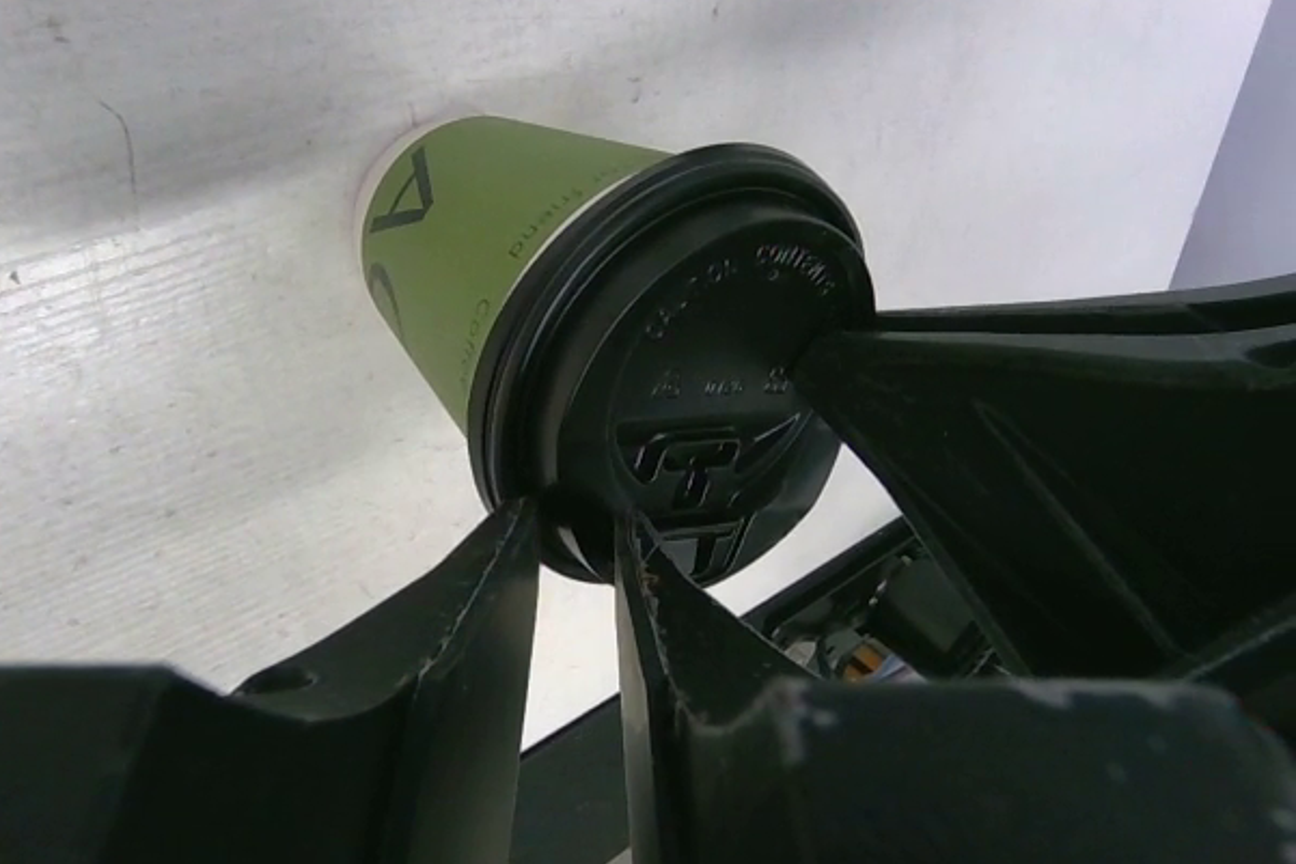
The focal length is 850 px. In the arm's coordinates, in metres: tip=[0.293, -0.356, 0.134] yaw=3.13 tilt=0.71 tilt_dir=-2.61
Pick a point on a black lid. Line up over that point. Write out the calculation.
Black lid: at (632, 388)
Going straight down, the gripper lands at: (568, 518)
Error right in the picture ≈ 0.013 m
Error up in the picture ≈ 0.022 m
Picture right, in the arm's axes = (cos(yaw), sin(yaw)) = (cos(3.13), sin(3.13)) = (-1.000, 0.012)
Picture up, in the arm's axes = (-sin(yaw), cos(yaw)) = (-0.012, -1.000)
Move = error right × picture right + error up × picture up = 0.013 × (-1.000, 0.012) + 0.022 × (-0.012, -1.000) = (-0.013, -0.022) m
New position = tip + move = (0.293, -0.356) + (-0.013, -0.022) = (0.280, -0.378) m
Length of the move = √((-0.013)² + (-0.022)²) = 0.026 m
Lined up before the move (within 0.02 m)? 0.026 ≥ 0.02, so no
